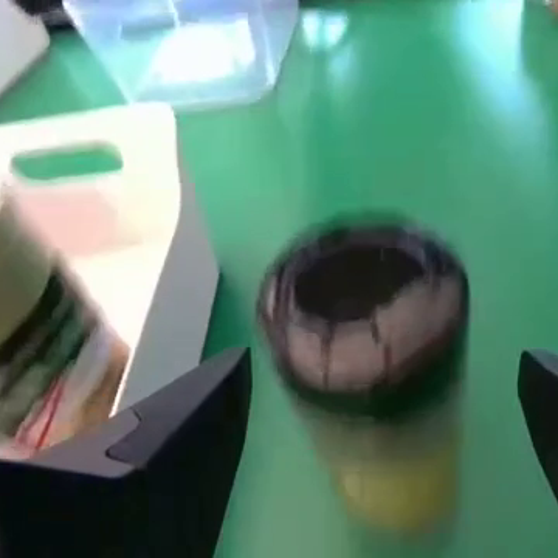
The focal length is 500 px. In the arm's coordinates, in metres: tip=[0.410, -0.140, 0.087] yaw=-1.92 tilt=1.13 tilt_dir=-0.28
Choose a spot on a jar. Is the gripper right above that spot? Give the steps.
Jar: at (363, 335)
Spot straight below the gripper: (373, 371)
Gap right in the picture ≈ 0.000 m
Gap up in the picture ≈ 0.001 m
Picture right, in the arm's axes = (cos(yaw), sin(yaw)) = (cos(-1.92), sin(-1.92)) = (-0.342, -0.940)
Picture up, in the arm's axes = (-sin(yaw), cos(yaw)) = (0.940, -0.342)
Move = gap right · picture right + gap up · picture up = 0.000 · (-0.342, -0.940) + 0.001 · (0.940, -0.342) = (0.001, 0.000) m
Goal = tip + move = (0.410, -0.140) + (0.001, 0.000) = (0.411, -0.140) m
Length of the move = √(0.001² + 0.000²) = 0.001 m
Lined up (within 0.02 m)? 0.001 < 0.02, so yes
